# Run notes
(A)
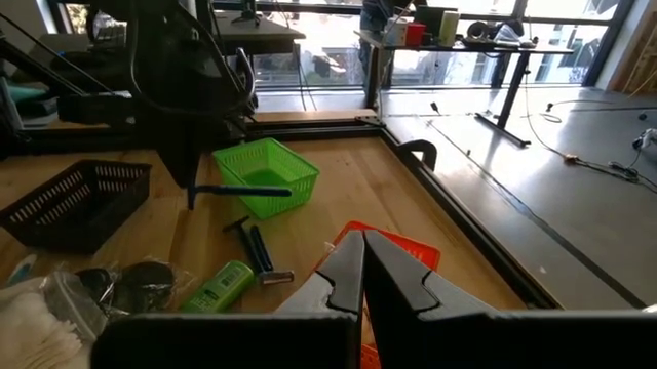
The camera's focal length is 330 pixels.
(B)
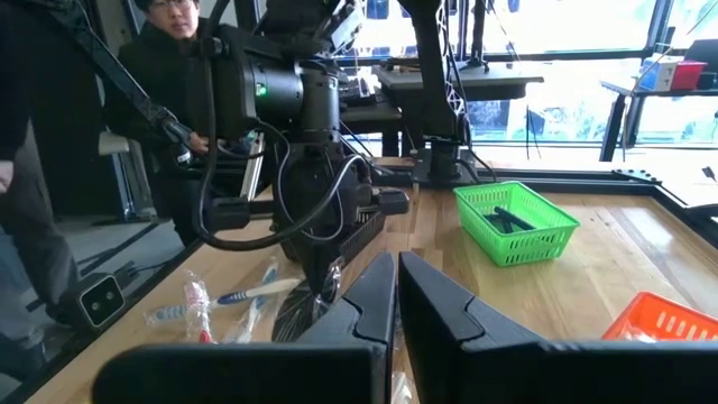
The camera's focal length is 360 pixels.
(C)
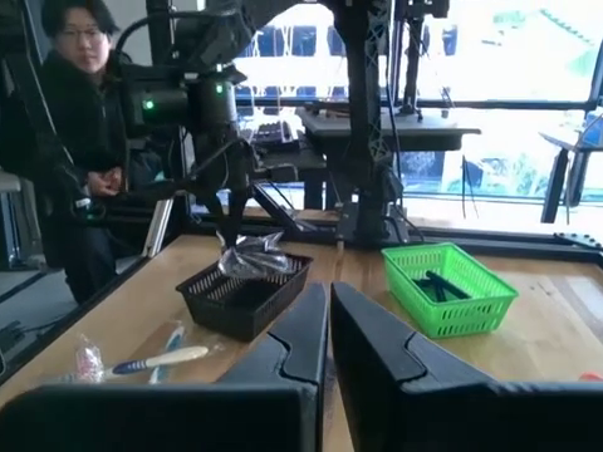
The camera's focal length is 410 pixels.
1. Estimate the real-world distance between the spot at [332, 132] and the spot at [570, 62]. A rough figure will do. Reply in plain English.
The direct distance between the spot at [332, 132] and the spot at [570, 62] works out to 285 centimetres.
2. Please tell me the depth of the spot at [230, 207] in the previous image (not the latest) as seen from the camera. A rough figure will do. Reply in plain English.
The estimated depth of the spot at [230, 207] in the previous image (not the latest) from the camera is 30 centimetres.
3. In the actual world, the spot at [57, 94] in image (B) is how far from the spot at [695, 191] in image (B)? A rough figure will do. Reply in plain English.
The spot at [695, 191] in image (B) lies at a distance from the spot at [57, 94] in image (B) of about 295 centimetres.
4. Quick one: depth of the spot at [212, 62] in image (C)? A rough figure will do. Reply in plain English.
Seen from the camera, the spot at [212, 62] in image (C) lies at a depth of 44 centimetres.
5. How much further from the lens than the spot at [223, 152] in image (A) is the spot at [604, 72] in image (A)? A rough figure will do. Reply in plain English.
Taking the spot at [223, 152] in image (A) as the reference, the spot at [604, 72] in image (A) is farther away by 361 centimetres.
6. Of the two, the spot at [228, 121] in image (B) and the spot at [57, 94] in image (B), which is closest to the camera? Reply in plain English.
Measured from the camera, the closer of the spot at [228, 121] in image (B) and the spot at [57, 94] in image (B) is the spot at [228, 121] in image (B).
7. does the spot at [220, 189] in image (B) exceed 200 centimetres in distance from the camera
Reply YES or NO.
NO
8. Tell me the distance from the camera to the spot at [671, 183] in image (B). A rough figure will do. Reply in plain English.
Relative to the camera, the spot at [671, 183] in image (B) sits at a depth of 63 centimetres.
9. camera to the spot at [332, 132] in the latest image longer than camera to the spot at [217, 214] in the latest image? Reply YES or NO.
YES
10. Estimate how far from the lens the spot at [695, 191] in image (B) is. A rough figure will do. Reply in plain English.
From the lens, the spot at [695, 191] in image (B) is about 60 centimetres away.
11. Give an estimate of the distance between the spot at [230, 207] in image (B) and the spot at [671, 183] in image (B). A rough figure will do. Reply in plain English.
From the spot at [230, 207] in image (B) to the spot at [671, 183] in image (B) it is 73 centimetres.
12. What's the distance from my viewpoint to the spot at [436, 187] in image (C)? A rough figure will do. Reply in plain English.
The spot at [436, 187] in image (C) lies at roughly 345 centimetres from the camera.
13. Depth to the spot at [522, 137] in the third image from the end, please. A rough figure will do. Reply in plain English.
The spot at [522, 137] in the third image from the end lies at roughly 304 centimetres from the camera.
